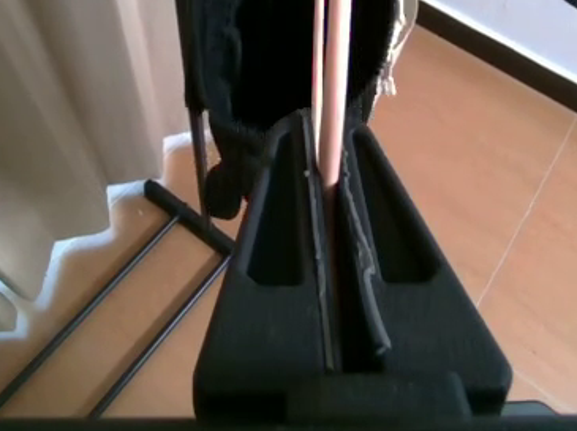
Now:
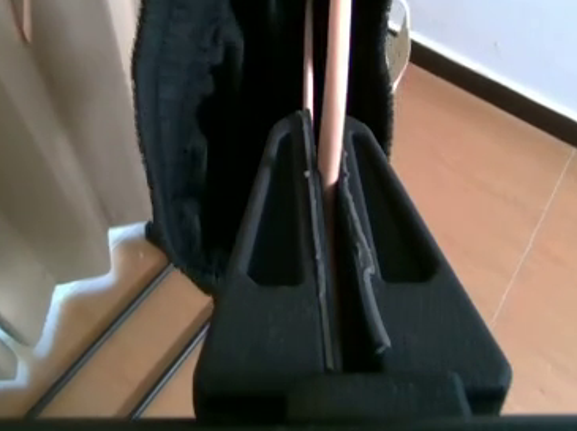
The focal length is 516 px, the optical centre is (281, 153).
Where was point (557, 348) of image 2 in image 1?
[550, 311]
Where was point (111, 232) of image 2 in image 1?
[110, 190]
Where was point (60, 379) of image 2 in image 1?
[61, 333]
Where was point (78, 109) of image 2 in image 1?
[76, 65]
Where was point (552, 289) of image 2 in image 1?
[548, 254]
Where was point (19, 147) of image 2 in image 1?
[16, 103]
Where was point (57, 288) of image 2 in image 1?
[56, 244]
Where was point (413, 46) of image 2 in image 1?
[420, 6]
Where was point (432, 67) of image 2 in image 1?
[438, 28]
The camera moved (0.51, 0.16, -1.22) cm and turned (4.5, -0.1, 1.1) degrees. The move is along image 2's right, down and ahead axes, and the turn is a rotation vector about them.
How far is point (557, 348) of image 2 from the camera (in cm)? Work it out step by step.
Match in image 1: (550, 311)
Lens distortion: small
With the camera's turn undone = (550, 311) rotated by (-4.5, 0.1, -1.1) degrees = (562, 351)
Shift in x = 562 − 557 = 5 px, too small to triangulate
Depth ≈ 114.7 cm
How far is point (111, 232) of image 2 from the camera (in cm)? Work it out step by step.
Match in image 1: (110, 190)
Lens distortion: small
With the camera's turn undone = (110, 190) rotated by (-4.5, 0.1, -1.1) degrees = (111, 234)
Shift in y = 234 − 232 = 2 px, too small to triangulate
Depth ≈ 125.1 cm
